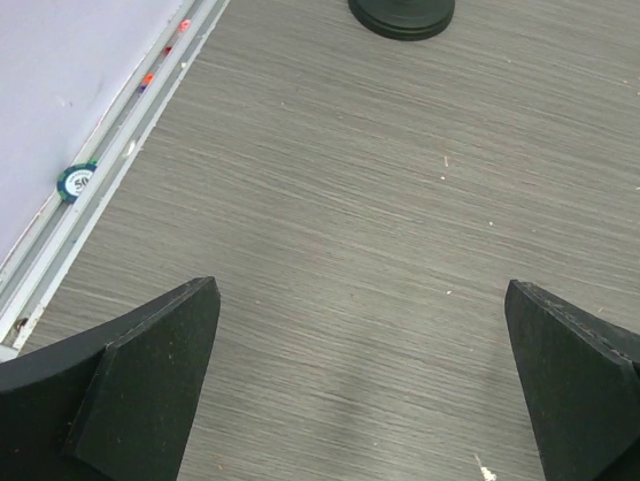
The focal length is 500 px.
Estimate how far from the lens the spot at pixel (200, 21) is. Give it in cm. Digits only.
48.1
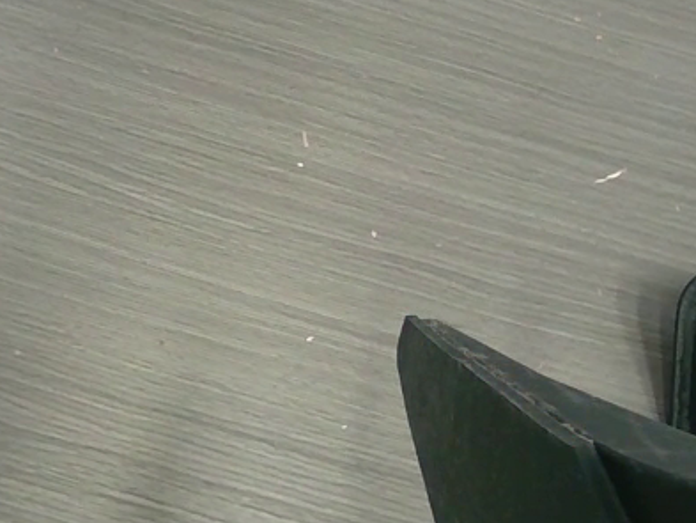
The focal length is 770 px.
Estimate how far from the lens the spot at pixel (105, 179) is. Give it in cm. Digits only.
38.7
